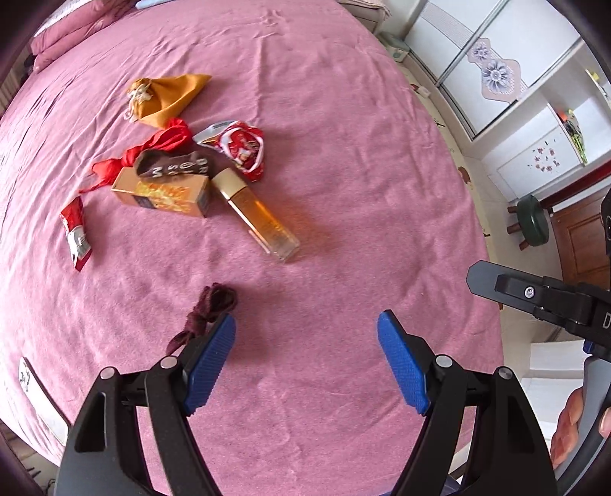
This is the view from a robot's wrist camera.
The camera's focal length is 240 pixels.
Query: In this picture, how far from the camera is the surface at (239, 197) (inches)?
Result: 9.2 inches.
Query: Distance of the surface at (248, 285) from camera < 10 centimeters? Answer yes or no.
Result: No.
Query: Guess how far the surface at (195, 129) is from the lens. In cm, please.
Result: 27.3 centimeters.
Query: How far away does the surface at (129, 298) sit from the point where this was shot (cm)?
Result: 20.9 centimeters.
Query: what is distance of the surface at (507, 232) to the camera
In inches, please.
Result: 44.2 inches.
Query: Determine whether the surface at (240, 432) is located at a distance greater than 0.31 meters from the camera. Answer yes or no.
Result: No.
